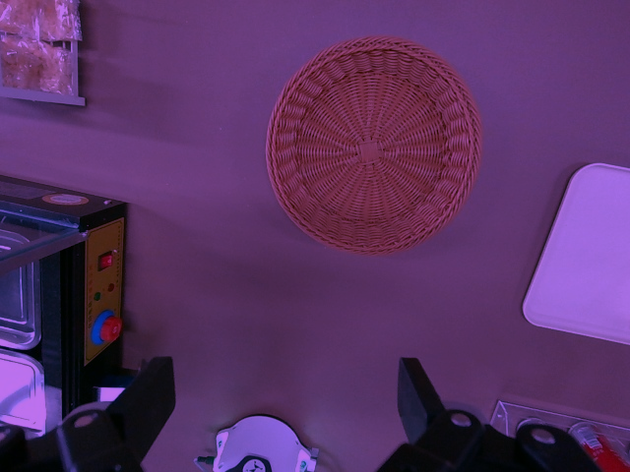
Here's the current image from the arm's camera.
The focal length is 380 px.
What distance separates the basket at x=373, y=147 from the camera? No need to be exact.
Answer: 560mm
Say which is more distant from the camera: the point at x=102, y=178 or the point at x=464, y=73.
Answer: the point at x=102, y=178
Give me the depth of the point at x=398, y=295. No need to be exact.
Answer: 638mm
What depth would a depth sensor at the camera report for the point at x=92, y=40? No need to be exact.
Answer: 573mm
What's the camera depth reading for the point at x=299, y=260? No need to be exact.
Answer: 639mm
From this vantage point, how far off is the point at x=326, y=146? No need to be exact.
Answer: 568mm
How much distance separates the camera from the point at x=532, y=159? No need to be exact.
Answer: 556mm
